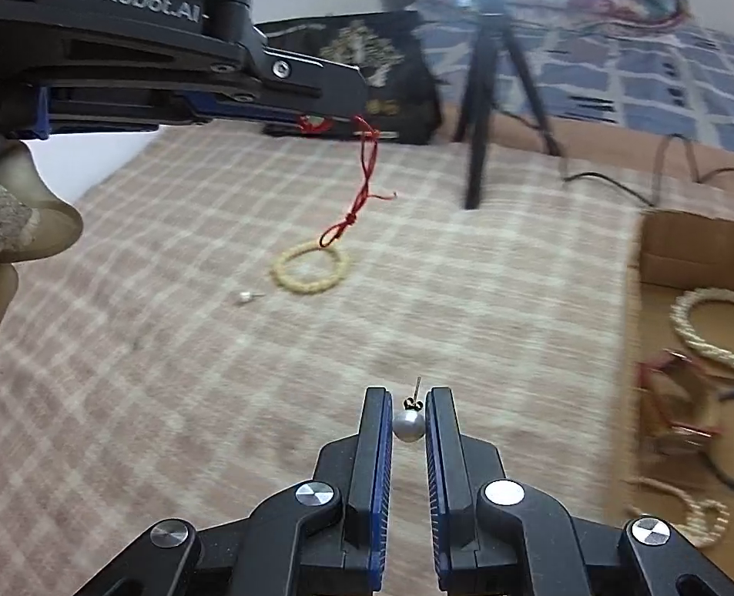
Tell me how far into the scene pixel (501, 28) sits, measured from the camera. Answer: Approximately 350 mm.
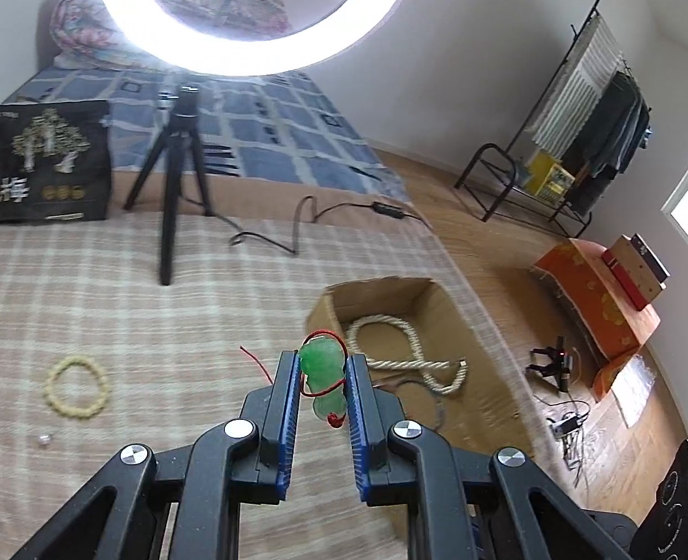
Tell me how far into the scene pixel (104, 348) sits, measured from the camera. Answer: Approximately 245 mm.
